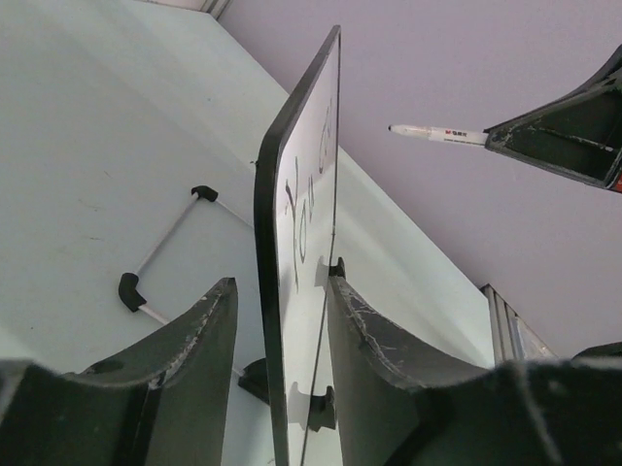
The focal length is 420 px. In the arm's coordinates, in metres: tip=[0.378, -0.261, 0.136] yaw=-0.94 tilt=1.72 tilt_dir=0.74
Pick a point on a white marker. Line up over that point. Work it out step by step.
White marker: at (444, 135)
Going straight down, the gripper lands at: (281, 286)
Offset right in the picture ≈ 0.116 m
Offset up in the picture ≈ 0.184 m
Picture right, in the arm's axes = (cos(yaw), sin(yaw)) = (cos(-0.94), sin(-0.94)) = (0.590, -0.808)
Picture up, in the arm's axes = (-sin(yaw), cos(yaw)) = (0.808, 0.590)
Move = offset right * picture right + offset up * picture up = 0.116 * (0.590, -0.808) + 0.184 * (0.808, 0.590) = (0.217, 0.015) m
Target = tip + move = (0.378, -0.261) + (0.217, 0.015) = (0.595, -0.246) m
Length of the move = sqrt(0.217^2 + 0.015^2) = 0.218 m
Lined up before the move (within 0.02 m)? 0.218 >= 0.02, so no
